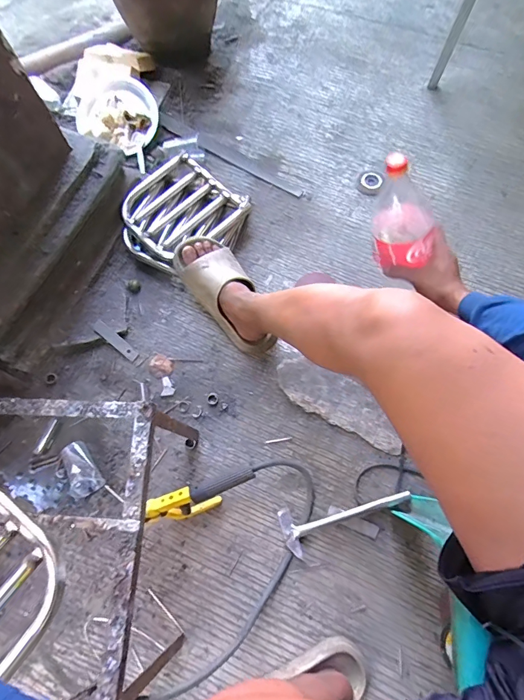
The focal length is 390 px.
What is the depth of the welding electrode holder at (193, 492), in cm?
73.6
